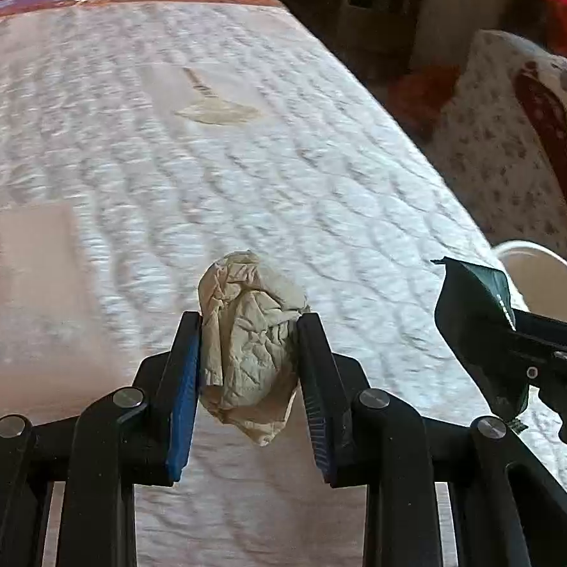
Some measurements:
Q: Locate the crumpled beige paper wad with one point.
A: <247, 325>
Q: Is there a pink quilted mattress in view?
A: yes
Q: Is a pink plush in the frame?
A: no
